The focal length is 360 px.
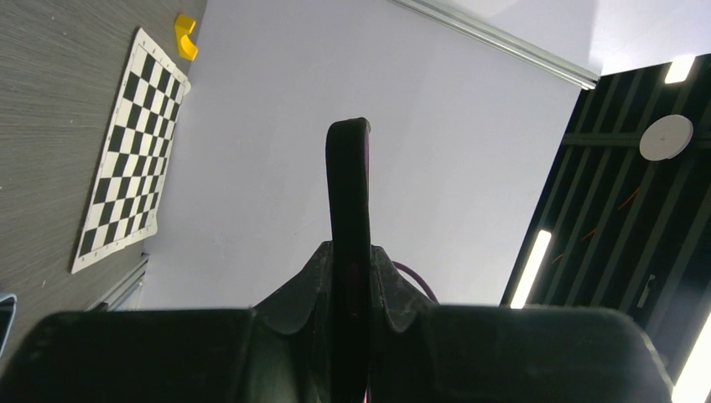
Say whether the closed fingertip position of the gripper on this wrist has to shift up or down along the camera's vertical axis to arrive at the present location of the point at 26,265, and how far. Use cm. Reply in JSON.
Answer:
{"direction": "down", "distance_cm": 4.8}

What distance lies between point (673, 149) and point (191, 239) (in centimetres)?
215.0

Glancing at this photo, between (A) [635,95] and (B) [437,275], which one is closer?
(B) [437,275]

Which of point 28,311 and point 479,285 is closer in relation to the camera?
point 28,311

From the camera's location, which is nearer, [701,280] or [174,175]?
[174,175]

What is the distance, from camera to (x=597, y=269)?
6.833ft

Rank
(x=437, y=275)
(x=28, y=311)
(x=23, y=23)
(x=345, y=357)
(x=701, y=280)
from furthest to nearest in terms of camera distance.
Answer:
(x=701, y=280), (x=437, y=275), (x=28, y=311), (x=23, y=23), (x=345, y=357)

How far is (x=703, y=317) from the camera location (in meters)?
1.558

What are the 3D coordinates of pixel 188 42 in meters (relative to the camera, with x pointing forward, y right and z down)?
(0.633, -0.295, -0.282)

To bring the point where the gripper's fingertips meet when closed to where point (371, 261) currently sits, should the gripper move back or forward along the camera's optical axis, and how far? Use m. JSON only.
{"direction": "back", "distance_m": 0.038}

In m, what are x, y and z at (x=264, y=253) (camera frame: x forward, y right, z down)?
(0.872, -0.219, 0.123)

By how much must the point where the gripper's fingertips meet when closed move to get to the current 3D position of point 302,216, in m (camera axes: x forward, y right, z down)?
(0.723, -0.125, 0.015)

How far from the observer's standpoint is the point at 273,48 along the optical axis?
792 mm

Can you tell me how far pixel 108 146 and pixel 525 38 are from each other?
883 millimetres

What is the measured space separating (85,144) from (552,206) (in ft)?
8.886

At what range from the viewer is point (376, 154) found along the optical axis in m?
0.877

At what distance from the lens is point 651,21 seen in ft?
2.130

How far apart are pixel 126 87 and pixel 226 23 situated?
368 mm

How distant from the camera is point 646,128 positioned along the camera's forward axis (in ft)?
6.458

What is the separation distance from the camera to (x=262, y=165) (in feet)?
2.736

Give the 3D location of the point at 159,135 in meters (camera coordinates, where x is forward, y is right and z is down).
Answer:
(0.661, -0.360, -0.122)

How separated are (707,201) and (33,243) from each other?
2.257 m

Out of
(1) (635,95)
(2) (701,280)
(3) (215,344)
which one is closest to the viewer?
(3) (215,344)

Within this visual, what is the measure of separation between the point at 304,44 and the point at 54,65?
21.59 inches

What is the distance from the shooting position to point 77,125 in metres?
0.395

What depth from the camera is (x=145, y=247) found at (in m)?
0.819

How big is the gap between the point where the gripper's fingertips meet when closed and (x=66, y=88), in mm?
378
